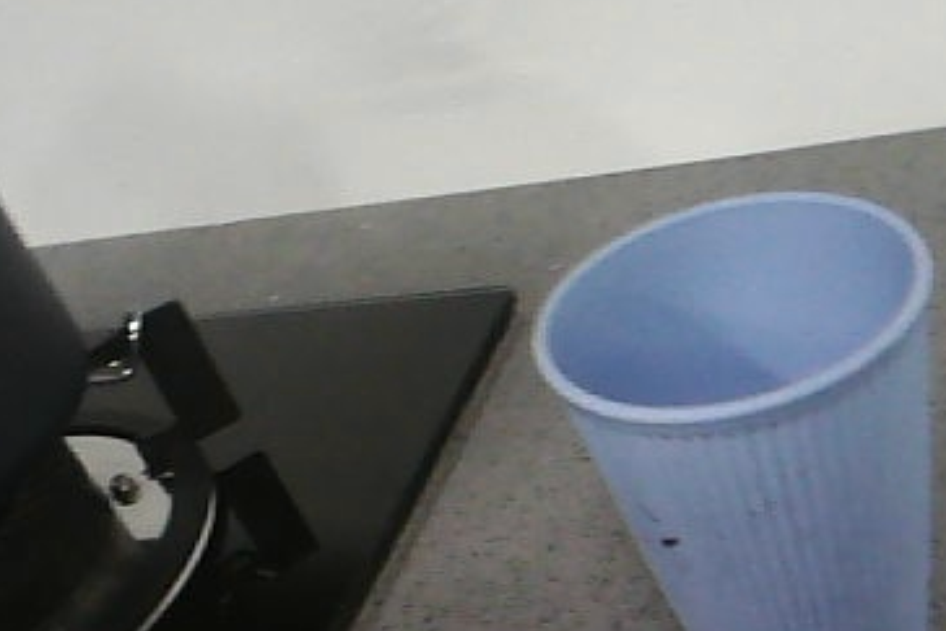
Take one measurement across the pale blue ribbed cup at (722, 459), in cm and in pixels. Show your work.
Physical size ≈ 7.0 cm
Endpoints: (592, 459), (928, 461)
Apparent size = √((928 − 592)² + (461 − 459)²) = 336 px
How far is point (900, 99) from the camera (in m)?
0.53
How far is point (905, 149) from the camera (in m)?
0.52
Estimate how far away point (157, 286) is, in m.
0.60
